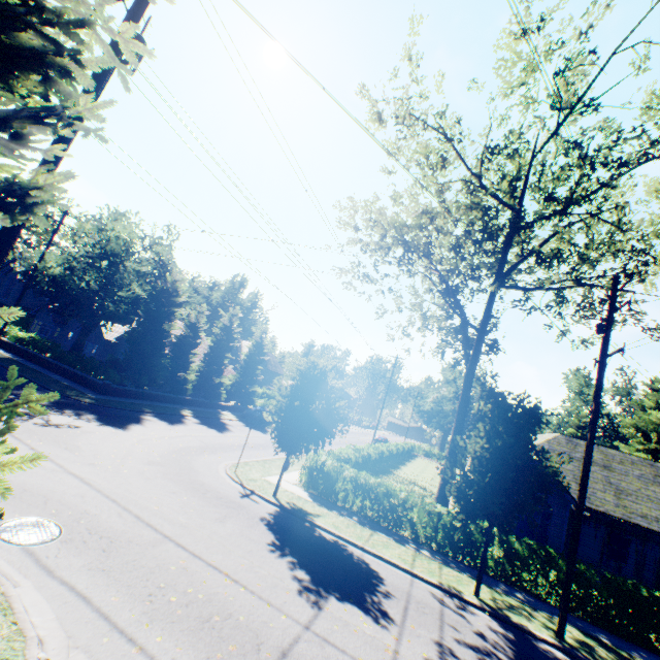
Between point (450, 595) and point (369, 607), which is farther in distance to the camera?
point (450, 595)

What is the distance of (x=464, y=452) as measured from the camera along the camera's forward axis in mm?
11773

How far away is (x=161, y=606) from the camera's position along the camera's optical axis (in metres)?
6.18

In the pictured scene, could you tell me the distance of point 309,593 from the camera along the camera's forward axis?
26.7ft

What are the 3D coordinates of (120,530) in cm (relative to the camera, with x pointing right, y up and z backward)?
(-518, -495, -814)

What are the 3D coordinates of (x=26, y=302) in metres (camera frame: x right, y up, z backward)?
(-42.62, 3.84, -46.31)

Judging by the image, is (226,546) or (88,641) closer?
(88,641)

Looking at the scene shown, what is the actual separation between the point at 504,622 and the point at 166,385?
2729 cm

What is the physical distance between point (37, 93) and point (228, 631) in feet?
27.8

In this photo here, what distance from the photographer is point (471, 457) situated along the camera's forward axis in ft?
37.9

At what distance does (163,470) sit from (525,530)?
69.8ft

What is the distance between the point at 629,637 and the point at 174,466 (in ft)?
57.3

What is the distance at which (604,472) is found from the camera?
2281cm

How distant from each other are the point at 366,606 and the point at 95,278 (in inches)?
1243

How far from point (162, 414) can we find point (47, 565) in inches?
721

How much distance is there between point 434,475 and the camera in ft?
132

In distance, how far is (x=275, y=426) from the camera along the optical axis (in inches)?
574

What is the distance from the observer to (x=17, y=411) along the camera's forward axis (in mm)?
3289

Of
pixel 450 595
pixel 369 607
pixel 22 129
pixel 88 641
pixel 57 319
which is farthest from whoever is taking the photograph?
pixel 57 319

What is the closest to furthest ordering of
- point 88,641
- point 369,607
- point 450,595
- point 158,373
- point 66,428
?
point 88,641 < point 369,607 < point 450,595 < point 66,428 < point 158,373

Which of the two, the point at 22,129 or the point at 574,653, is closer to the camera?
the point at 22,129

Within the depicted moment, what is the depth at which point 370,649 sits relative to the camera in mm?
6922

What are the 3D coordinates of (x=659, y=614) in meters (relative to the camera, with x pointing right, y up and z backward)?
(11.76, -10.14, -11.77)
